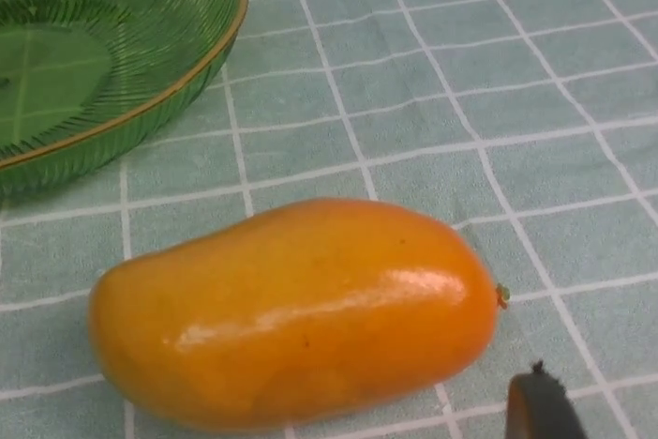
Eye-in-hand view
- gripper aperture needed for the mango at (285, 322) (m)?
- 0.062 m
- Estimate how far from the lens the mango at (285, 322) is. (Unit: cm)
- 22.6 cm
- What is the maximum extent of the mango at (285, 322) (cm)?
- 11.1 cm
